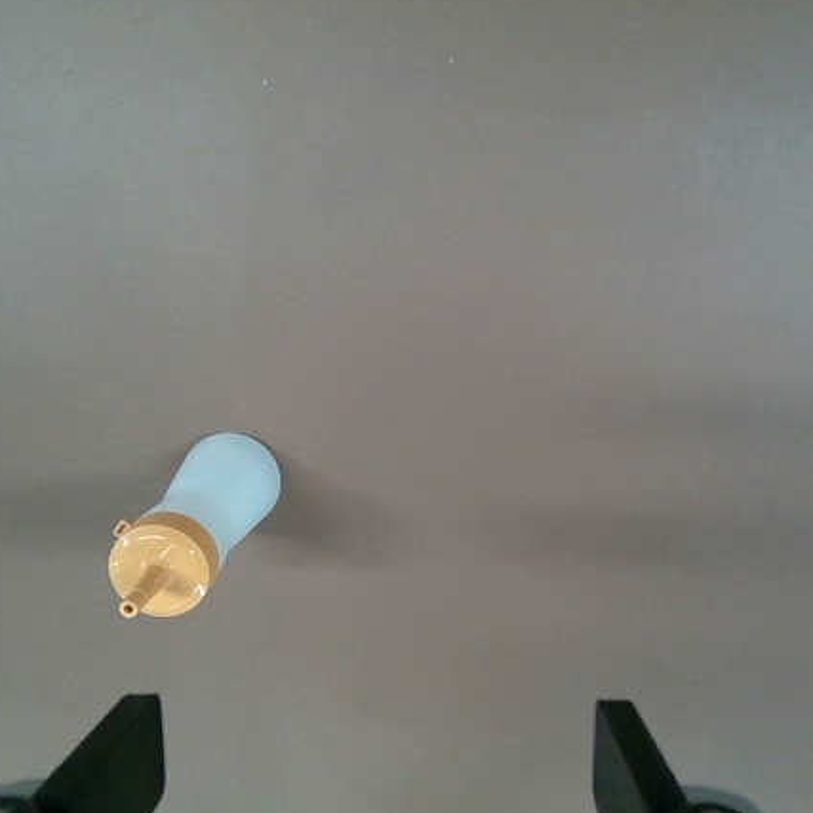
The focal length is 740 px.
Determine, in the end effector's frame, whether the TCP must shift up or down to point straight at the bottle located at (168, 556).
down
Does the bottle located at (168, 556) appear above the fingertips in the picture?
yes
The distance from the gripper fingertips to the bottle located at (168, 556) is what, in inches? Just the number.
9.9
